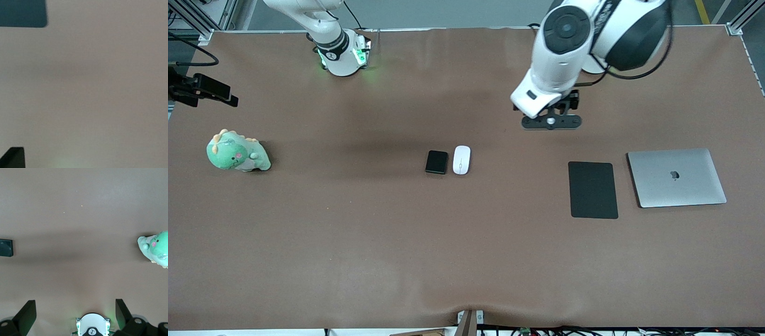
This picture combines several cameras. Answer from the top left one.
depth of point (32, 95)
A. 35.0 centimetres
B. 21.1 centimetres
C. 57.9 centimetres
C
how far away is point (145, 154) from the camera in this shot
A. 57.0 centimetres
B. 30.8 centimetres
A
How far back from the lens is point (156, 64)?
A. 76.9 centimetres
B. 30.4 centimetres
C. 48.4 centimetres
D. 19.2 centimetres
C
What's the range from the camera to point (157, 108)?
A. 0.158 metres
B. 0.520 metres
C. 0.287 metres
B
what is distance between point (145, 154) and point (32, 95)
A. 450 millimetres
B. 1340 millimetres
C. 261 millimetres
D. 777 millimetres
C
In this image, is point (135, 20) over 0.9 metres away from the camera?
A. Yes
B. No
B
